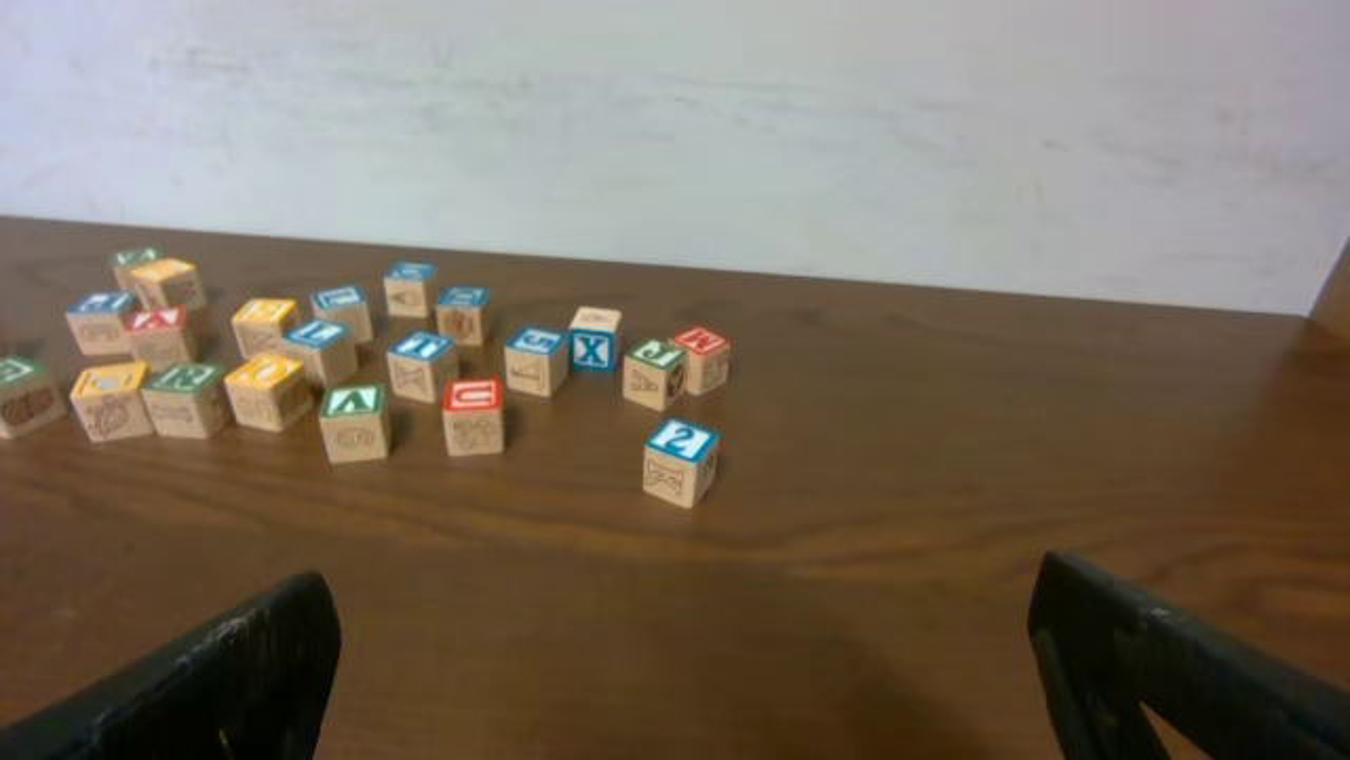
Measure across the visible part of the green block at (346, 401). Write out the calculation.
Actual span ≈ 3.0 cm
Edges: (323, 403), (382, 399)
Apparent span = √((382 − 323)² + (403 − 399)²) = 59 px
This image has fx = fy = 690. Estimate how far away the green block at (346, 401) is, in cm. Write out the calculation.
Distance = focal length × actual span ÷ apparent span = 690 × 3.0 ÷ 59 = 35.1 cm
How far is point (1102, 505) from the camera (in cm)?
37.5
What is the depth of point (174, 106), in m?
0.566
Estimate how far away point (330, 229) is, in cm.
61.6
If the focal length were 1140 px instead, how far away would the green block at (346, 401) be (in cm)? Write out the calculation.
Distance = focal length × actual span ÷ apparent span = 1140 × 3.0 ÷ 59 = 58.0 cm
